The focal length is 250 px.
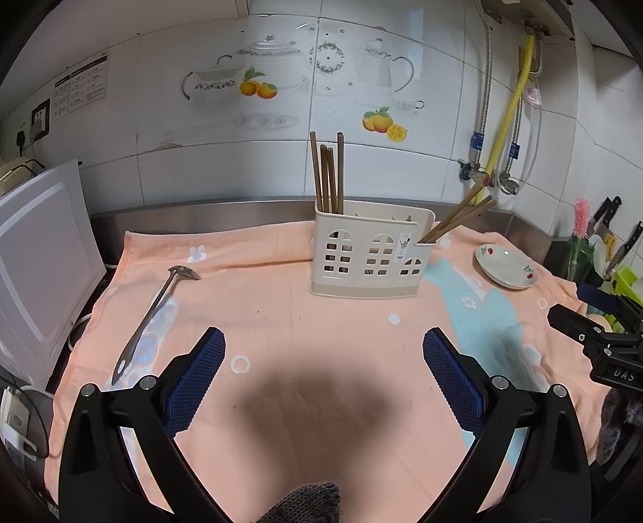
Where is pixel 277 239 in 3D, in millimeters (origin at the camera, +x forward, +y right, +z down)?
(446, -86, -38)

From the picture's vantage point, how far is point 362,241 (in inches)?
13.67

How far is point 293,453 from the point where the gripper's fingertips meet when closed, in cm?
16.9

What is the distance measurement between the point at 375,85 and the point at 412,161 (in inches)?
7.09

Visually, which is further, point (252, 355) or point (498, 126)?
point (498, 126)

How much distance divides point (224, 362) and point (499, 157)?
2.355 ft

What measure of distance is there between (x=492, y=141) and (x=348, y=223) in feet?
1.605

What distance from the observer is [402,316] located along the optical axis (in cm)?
37.4

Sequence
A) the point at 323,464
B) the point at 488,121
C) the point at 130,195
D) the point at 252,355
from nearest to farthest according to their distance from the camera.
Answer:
1. the point at 323,464
2. the point at 252,355
3. the point at 130,195
4. the point at 488,121

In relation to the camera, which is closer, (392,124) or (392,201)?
(392,124)

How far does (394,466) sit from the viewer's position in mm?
178

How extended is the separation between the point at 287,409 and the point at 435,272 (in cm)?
40.2

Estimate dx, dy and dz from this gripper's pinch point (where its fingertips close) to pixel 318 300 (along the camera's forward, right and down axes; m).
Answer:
(0.260, -0.009, 0.030)

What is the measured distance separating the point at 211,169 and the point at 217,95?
13.8cm

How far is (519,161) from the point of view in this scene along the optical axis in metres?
0.515

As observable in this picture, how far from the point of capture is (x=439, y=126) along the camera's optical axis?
43.7 cm

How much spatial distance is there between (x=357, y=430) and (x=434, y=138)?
0.540 meters

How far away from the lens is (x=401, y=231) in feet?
1.116

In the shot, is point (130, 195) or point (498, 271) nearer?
point (130, 195)

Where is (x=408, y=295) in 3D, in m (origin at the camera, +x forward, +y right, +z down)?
(0.417, 0.148, 0.062)

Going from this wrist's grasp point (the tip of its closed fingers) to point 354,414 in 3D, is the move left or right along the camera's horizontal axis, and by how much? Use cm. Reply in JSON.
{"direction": "right", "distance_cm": 3.4}

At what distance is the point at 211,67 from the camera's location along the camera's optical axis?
0.291 m

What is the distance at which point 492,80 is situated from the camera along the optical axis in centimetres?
37.8

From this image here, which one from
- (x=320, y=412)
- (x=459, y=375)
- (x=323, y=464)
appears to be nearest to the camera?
(x=459, y=375)

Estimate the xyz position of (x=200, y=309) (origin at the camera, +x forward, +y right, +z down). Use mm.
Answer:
(334, -186, 75)

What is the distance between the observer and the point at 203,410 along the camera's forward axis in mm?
211

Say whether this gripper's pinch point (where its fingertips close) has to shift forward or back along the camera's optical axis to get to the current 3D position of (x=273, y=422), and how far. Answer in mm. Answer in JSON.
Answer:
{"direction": "forward", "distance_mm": 86}
